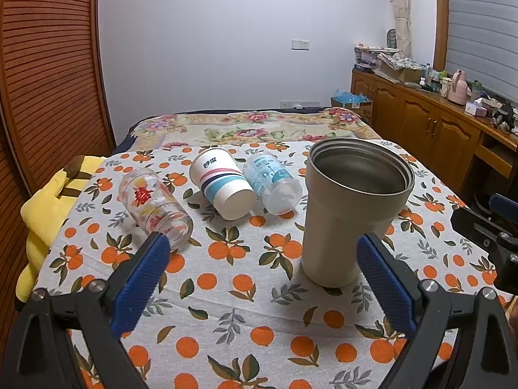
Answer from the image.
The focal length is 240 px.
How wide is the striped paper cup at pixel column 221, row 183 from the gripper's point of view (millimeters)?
58 millimeters

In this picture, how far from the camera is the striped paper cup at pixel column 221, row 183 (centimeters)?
29.2 centimeters

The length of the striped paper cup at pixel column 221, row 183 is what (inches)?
4.1 inches

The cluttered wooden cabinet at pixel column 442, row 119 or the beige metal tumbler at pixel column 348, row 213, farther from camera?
the cluttered wooden cabinet

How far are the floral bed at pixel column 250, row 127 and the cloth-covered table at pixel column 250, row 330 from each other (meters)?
1.183 meters

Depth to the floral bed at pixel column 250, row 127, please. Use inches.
51.3 inches

